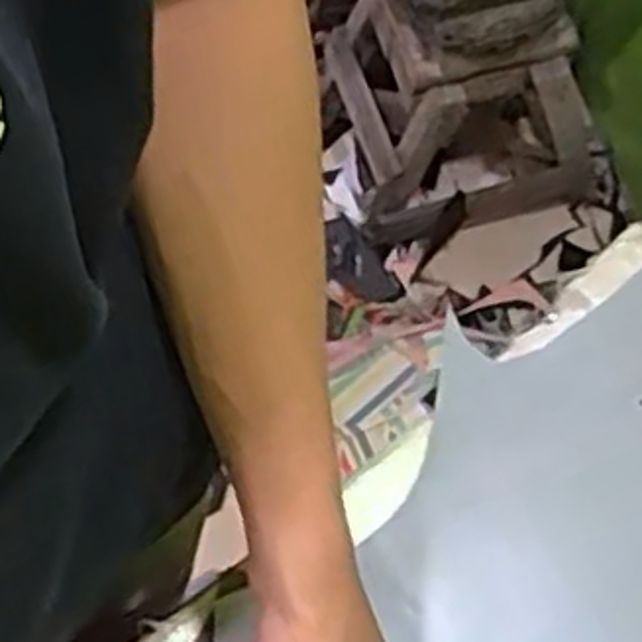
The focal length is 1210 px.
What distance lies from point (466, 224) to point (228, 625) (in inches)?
38.69

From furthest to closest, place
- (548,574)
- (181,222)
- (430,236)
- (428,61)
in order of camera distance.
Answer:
(430,236) → (428,61) → (548,574) → (181,222)

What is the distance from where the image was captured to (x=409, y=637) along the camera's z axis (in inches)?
23.17

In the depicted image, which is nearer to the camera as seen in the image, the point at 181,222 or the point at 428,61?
the point at 181,222

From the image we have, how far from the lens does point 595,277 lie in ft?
2.245

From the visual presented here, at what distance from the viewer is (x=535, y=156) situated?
59.74 inches

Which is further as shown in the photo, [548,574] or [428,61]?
[428,61]

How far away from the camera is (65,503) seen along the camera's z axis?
1.457 ft

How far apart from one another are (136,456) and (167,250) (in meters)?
0.083

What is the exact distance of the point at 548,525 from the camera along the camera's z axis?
2.035 ft

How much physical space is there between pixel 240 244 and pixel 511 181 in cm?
112.4

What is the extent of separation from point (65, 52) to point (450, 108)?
3.314 ft

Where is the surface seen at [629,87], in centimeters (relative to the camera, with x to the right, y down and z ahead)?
(37.1, -28.2, 146.9)

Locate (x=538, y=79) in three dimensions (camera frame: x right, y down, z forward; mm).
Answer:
(231, -257, 1289)

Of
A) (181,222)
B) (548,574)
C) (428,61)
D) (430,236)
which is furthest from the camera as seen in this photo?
(430,236)

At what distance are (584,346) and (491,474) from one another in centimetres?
9.2

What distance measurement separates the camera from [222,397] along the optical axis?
0.467 metres

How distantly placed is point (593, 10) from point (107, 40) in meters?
1.302

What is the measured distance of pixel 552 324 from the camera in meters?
0.669

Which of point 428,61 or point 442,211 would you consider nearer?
point 428,61

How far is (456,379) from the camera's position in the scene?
0.651 metres

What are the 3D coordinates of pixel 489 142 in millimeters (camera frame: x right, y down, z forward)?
(223, -236, 1604)

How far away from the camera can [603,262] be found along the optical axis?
2.263ft
